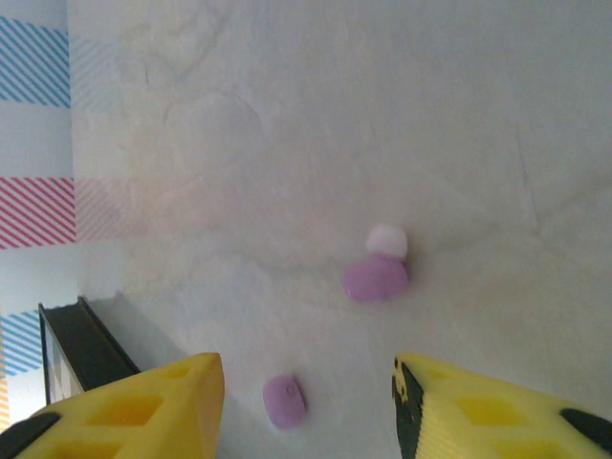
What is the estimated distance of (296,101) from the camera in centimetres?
15.0

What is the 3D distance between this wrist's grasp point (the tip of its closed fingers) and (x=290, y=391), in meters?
0.072

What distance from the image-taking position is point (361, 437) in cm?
13.9

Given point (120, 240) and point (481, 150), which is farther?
point (120, 240)

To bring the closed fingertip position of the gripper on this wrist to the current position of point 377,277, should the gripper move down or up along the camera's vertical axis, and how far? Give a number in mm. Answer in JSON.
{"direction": "up", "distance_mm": 20}

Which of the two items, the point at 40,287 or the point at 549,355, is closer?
the point at 549,355

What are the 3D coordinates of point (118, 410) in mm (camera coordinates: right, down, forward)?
(-35, 34, 70)

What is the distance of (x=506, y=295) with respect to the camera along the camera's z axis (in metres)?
0.098

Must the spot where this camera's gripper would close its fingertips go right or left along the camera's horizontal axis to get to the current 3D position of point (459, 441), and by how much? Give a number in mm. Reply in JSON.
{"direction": "right", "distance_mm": 22}

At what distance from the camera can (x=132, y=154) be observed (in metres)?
0.287

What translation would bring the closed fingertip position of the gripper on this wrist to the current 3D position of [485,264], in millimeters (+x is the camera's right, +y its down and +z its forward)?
(48, -26, 8)

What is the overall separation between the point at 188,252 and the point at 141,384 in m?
0.163

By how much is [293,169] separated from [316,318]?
0.061m

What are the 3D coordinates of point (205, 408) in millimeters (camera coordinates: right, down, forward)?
(-20, 38, 79)

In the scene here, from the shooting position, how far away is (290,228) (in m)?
0.159

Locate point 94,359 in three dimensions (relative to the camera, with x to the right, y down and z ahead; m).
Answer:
(-0.183, 0.113, 0.330)

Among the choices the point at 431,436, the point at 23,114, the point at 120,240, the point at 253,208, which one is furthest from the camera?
the point at 23,114

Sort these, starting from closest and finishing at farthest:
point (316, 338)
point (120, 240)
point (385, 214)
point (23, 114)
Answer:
point (385, 214), point (316, 338), point (120, 240), point (23, 114)

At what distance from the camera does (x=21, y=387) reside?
19.66 inches

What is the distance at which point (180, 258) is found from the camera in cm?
24.0

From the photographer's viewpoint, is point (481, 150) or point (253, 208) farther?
point (253, 208)

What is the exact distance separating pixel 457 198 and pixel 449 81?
0.033 metres

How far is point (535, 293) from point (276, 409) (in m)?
0.111

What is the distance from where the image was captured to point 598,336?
84 mm

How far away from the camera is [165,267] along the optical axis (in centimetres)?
25.8

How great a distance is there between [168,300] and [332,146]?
0.582 ft

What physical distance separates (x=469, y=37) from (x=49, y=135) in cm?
50.9
